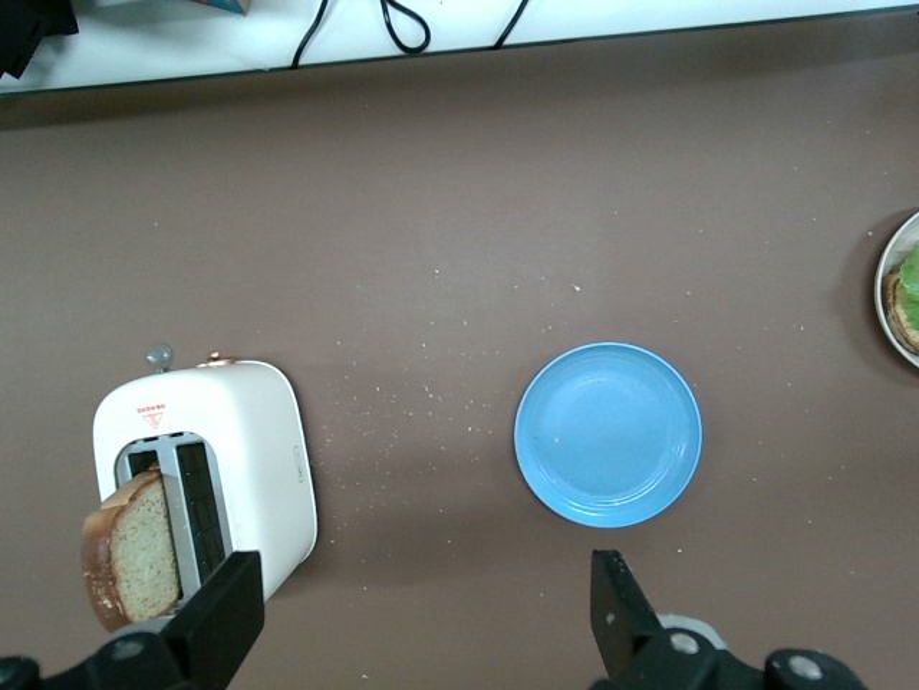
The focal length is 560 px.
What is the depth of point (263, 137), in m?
0.616
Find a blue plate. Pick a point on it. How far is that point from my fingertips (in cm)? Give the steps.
Where the fingertips would meet: pixel (429, 561), depth ≈ 16.4 cm
Blue plate: pixel (608, 430), depth ≈ 60.5 cm
Ahead = object depth − fingertip depth = 60.5 − 16.4 = 44.1 cm
Right of the fingertips ≈ 16.7 cm
Down from the fingertips ≈ 2.4 cm
Straight-line distance = √(ahead² + right² + down²) = √(44.1² + 16.7² + 2.4²) = 47.2 cm
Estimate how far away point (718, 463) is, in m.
0.611
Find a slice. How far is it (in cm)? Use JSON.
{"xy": [129, 554], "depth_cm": 41.1}
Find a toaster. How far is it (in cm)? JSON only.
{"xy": [218, 423], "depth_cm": 46.0}
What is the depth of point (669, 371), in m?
0.586
